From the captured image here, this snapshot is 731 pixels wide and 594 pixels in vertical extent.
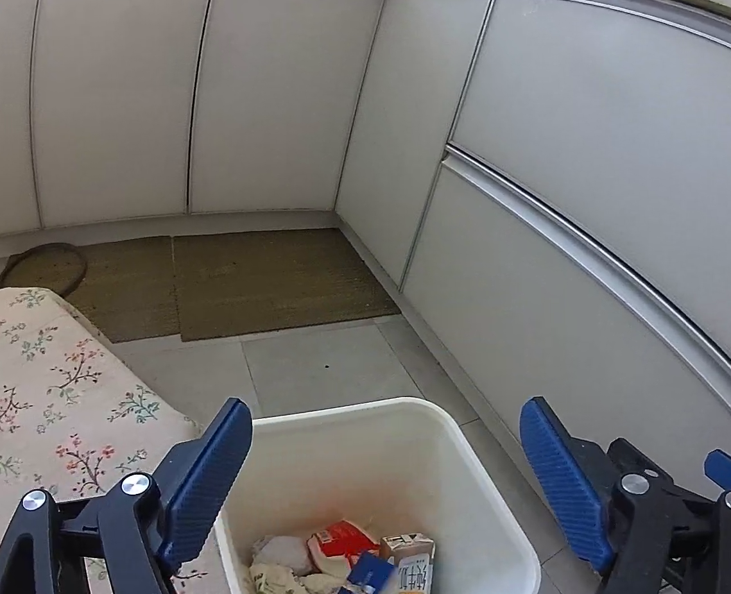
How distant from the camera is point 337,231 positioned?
114.8 cm

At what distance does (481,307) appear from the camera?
0.61m

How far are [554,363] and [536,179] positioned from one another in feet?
0.82

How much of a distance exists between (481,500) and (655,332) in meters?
0.26

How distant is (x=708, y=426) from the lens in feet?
0.93

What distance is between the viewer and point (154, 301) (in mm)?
756

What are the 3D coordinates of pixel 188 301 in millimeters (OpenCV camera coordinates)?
(-376, 8, 781)

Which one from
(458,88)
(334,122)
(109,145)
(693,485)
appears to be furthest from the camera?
(334,122)

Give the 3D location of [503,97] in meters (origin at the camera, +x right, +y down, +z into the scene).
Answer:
(0.202, -0.299, 0.512)

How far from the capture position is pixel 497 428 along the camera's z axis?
1.945 ft

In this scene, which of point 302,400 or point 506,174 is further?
point 302,400

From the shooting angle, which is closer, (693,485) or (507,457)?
(693,485)

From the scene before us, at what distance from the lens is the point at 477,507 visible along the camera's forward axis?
0.994 feet

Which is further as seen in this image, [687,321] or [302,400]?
[302,400]

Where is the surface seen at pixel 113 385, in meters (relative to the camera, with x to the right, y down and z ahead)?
(-0.231, 0.079, 0.302)

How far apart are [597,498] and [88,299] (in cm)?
91.0

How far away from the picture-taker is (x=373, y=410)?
13.54 inches

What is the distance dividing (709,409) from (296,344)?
68.3cm

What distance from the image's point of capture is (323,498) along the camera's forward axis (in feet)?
1.28

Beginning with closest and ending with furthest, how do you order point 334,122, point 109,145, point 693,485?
point 693,485, point 109,145, point 334,122

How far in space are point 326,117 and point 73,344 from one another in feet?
2.57

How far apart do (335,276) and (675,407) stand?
2.577 ft

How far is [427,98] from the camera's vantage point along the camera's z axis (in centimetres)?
67.0
